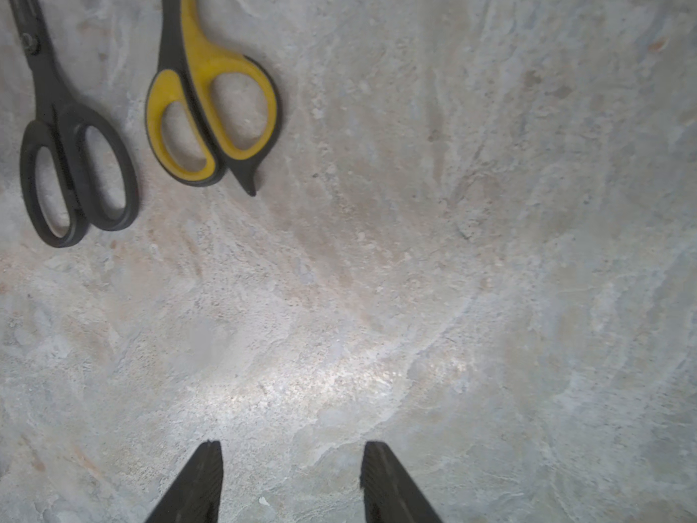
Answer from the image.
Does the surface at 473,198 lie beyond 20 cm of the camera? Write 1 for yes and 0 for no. 0
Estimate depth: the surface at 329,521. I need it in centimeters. 20.1 cm
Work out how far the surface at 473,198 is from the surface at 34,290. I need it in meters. 0.261 m
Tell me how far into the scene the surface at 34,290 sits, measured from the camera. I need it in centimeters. 18.4 cm
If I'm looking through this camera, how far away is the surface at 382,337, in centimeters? 18.0 cm
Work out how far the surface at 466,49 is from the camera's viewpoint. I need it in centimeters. 15.5 cm
